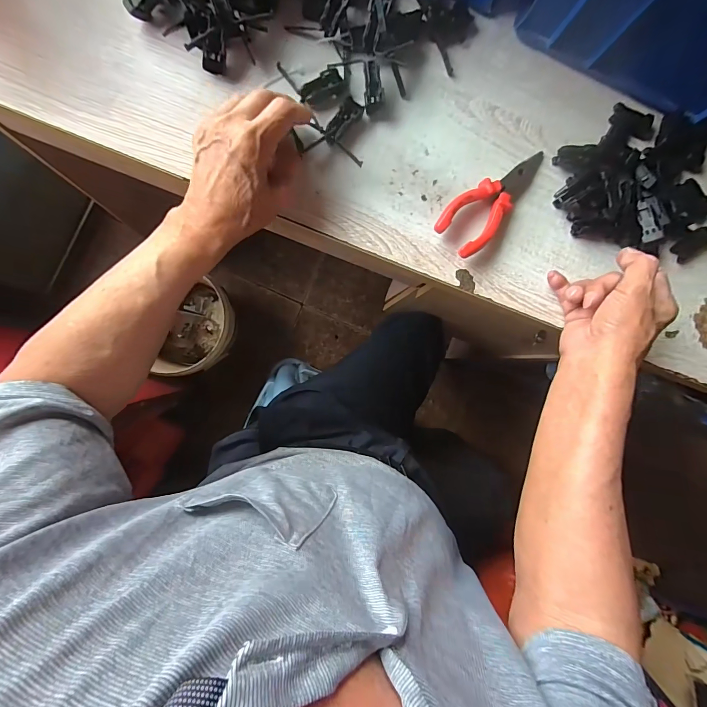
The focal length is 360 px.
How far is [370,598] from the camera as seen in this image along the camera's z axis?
236 millimetres

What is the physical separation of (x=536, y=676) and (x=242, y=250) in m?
1.085

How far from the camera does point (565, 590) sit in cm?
28.6

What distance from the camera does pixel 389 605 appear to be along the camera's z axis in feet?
0.754

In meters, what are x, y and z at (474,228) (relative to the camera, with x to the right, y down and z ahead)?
(0.130, -0.135, 0.383)

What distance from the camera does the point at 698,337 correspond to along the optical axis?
41.1cm

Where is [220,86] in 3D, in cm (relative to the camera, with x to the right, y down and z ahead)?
(-13.1, -26.3, 35.2)

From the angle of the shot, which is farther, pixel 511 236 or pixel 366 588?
pixel 511 236

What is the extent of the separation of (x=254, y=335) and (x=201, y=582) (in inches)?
37.30

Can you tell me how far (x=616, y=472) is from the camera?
29.7 cm

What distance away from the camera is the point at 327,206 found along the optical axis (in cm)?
36.6

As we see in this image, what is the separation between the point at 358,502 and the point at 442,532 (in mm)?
113

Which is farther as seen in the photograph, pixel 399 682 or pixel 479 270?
pixel 479 270

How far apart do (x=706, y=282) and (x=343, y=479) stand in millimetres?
473

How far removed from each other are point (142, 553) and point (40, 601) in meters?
0.054

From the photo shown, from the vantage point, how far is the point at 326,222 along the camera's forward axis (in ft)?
1.197

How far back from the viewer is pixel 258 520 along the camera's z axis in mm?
270

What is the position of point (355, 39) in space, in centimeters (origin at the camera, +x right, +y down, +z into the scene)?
(0.2, -30.7, 34.8)

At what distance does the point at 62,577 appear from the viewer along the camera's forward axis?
0.585ft

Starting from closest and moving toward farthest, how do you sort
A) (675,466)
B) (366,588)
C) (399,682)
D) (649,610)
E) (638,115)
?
(399,682)
(366,588)
(638,115)
(649,610)
(675,466)

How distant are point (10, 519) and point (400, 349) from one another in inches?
19.73

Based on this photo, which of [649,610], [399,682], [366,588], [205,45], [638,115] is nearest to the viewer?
[399,682]

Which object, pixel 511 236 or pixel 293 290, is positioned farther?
pixel 293 290
